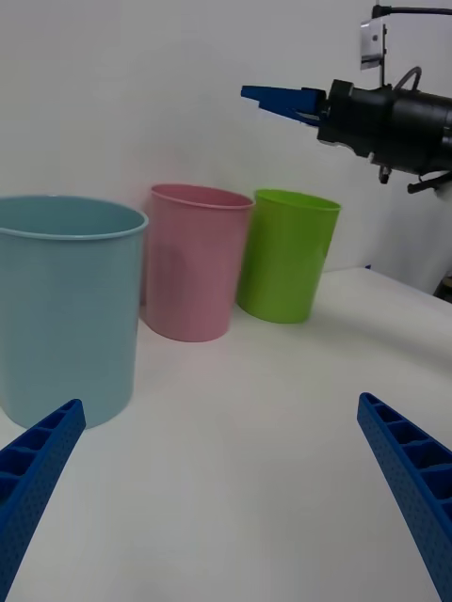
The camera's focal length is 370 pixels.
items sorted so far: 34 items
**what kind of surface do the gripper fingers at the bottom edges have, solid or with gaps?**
ribbed with hollow gaps

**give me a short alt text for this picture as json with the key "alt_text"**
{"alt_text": "three colored bins on a white surface with a robot arm reaching in from the right"}

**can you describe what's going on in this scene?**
three open bins in light blue, pink and green stand in a row on a white surface against a pale wall. a black robot arm with a blue gripper reaches in from the upper right, and another pair of blue fingers frames the bottom of the view. the tabletop between those fingers is empty.

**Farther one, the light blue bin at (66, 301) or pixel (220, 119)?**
Pixel (220, 119).

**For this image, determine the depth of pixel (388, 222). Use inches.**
39.7 inches.

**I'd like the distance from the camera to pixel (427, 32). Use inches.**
30.7 inches.

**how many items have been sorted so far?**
34 items

